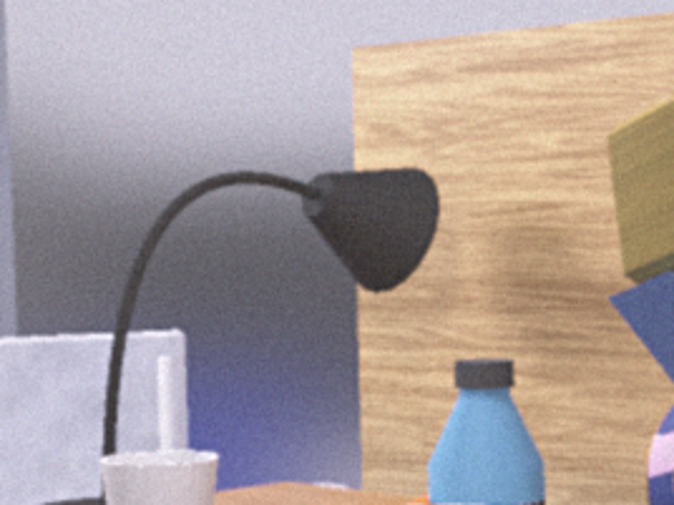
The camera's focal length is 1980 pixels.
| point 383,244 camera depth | 1.70 meters |
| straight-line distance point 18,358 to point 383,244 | 0.76 meters |
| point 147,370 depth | 2.39 meters |
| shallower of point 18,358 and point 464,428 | point 464,428 |
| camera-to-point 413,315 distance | 1.86 meters |
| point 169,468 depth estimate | 1.19 meters |
